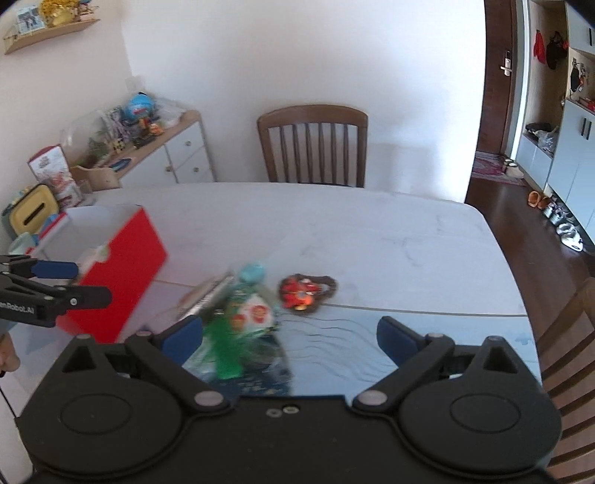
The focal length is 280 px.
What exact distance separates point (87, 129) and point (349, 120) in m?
1.067

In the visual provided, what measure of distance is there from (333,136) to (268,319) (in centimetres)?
97.9

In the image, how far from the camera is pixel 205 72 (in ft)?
3.340

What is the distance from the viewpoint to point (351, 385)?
0.888 ft

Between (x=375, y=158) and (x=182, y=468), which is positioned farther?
(x=375, y=158)

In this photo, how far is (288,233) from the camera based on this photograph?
46.9cm

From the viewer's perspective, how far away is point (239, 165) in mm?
1341

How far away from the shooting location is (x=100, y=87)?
2.861 feet

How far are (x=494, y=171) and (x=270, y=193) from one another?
252.4 centimetres

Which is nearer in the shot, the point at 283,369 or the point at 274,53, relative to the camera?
the point at 283,369

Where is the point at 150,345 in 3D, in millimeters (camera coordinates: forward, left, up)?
(78, 46, -30)

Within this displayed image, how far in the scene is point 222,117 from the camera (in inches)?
46.16

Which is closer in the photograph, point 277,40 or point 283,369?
point 283,369

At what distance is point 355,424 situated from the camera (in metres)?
0.049

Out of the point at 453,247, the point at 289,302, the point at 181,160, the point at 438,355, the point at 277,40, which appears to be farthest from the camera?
the point at 181,160

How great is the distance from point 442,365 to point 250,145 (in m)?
1.329

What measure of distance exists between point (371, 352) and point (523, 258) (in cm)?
171.5

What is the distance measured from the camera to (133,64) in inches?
39.14

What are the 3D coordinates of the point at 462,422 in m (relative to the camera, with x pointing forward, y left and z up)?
(0.042, -0.036, -0.035)

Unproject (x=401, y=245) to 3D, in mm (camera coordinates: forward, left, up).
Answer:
(417, -172, 14)

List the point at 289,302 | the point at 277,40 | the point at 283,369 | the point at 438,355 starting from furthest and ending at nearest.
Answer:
the point at 277,40
the point at 289,302
the point at 283,369
the point at 438,355

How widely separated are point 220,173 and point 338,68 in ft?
2.619

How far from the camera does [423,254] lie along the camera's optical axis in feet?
1.304
